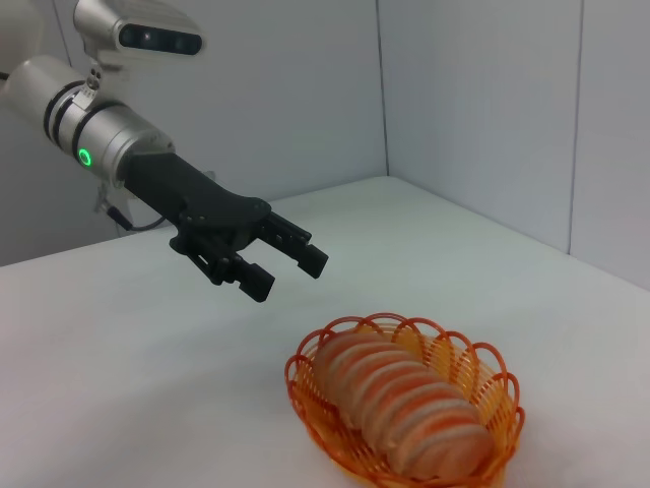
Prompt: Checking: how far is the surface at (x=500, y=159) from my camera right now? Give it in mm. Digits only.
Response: 699

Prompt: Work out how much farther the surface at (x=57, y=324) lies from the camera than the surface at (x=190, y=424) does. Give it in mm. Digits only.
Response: 169

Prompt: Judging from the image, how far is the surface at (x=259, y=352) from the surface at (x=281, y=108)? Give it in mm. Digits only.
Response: 447

